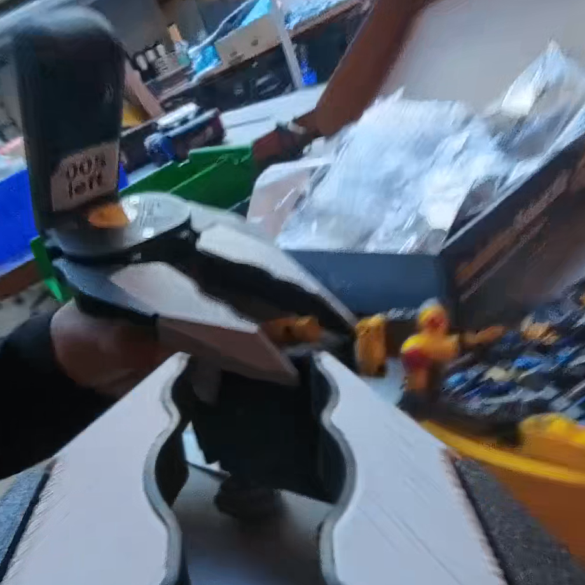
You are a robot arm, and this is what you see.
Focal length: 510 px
Of the two, pixel column 493, row 173 and pixel column 305, row 21, which one is farther back?
Pixel column 305, row 21.

Of the two, pixel column 165, row 144 and pixel column 319, row 176, which one is farther back?
Pixel column 165, row 144.

Of the two, pixel column 353, row 482 and pixel column 263, row 290, which one is farther back?
Pixel column 263, row 290.

Checking: how far is pixel column 550, row 18 from my camera right now?
56.3 cm.

Pixel column 263, row 290 and pixel column 305, row 21: distance?
330.0 cm.

Distance from pixel column 493, row 173 to pixel column 353, row 482?
39.0 cm.

